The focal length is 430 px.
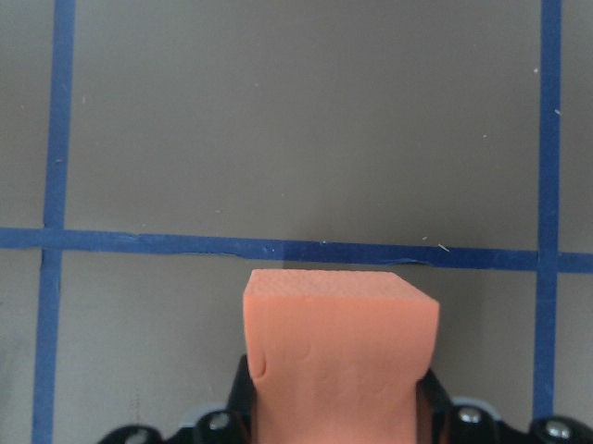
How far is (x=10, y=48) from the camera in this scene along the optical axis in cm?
20.6

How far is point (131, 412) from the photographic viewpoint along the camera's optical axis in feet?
0.663

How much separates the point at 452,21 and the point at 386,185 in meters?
0.085

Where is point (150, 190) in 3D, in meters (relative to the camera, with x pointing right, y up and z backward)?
(-0.070, 0.016, -0.204)

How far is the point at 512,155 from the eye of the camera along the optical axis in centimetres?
20.4

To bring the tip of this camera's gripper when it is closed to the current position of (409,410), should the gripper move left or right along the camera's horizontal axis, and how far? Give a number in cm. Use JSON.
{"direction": "right", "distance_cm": 1.8}

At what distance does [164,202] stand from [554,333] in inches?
7.67

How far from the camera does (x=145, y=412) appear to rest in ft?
0.663

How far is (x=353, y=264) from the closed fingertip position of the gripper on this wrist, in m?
0.059

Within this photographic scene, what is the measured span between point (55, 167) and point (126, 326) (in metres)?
0.083

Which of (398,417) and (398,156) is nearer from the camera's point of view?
(398,417)

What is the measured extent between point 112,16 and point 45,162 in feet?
0.253

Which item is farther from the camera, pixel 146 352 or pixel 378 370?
pixel 146 352

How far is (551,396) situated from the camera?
7.96 inches

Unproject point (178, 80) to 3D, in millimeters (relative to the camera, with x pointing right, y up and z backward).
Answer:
(-57, 68, -205)

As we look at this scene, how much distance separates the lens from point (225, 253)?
20.3 centimetres

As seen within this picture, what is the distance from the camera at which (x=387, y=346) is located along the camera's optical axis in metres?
0.131

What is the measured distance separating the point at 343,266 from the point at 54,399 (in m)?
0.150

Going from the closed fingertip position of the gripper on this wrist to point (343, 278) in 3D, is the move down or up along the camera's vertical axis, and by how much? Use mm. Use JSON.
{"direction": "up", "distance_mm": 38}

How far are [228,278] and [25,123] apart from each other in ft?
0.402

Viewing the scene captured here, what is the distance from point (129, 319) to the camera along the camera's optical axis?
20.3cm

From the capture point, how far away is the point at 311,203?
0.204 meters

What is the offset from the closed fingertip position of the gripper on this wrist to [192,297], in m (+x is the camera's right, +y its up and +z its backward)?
(-0.062, 0.023, -0.043)

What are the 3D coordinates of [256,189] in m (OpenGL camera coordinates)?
(-0.020, 0.016, -0.204)

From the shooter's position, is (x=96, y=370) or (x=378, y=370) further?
(x=96, y=370)
